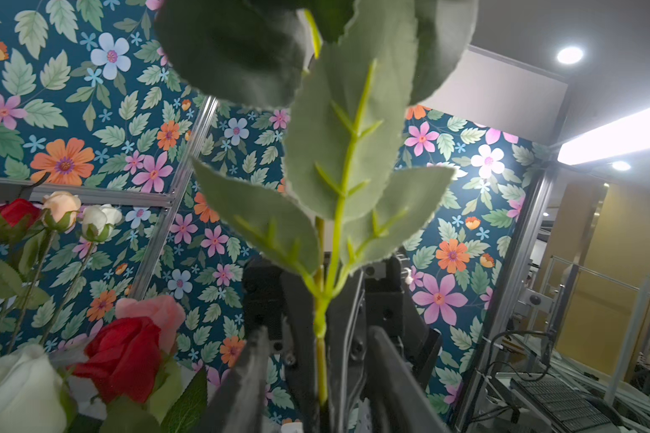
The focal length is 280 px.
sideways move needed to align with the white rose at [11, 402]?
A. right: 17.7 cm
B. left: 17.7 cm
B.
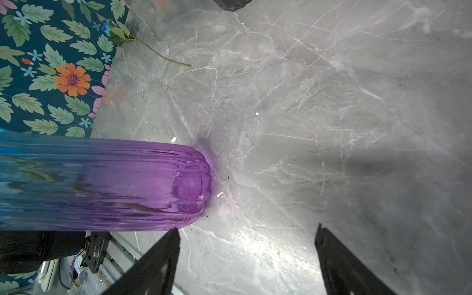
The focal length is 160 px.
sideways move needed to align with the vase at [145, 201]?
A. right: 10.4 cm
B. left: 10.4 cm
B.
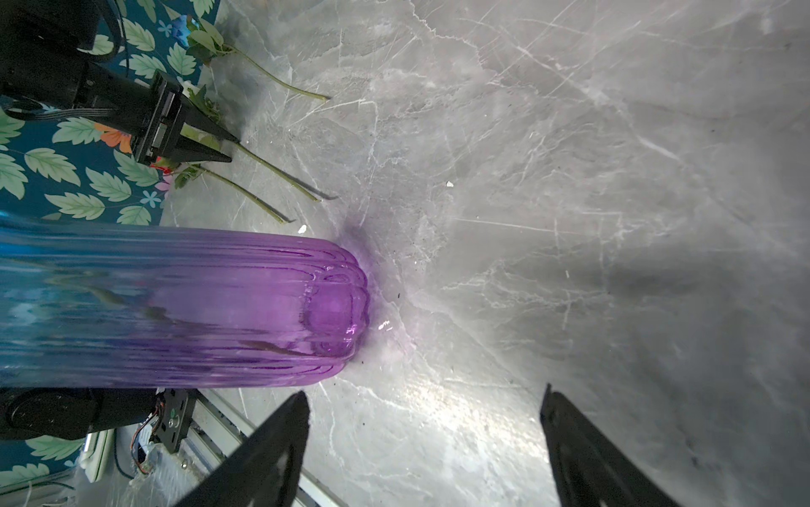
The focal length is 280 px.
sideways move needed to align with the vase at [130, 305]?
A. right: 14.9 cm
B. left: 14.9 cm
B.
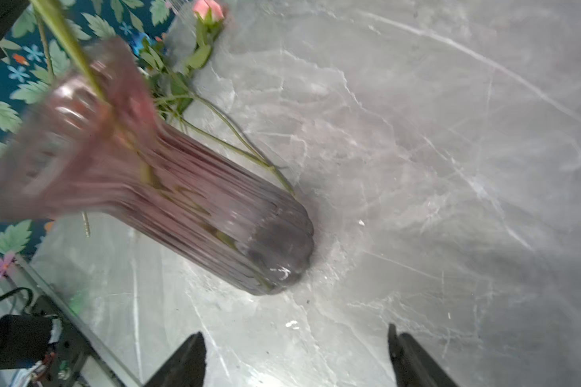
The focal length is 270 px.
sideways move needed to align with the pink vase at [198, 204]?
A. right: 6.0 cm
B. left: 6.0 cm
B.
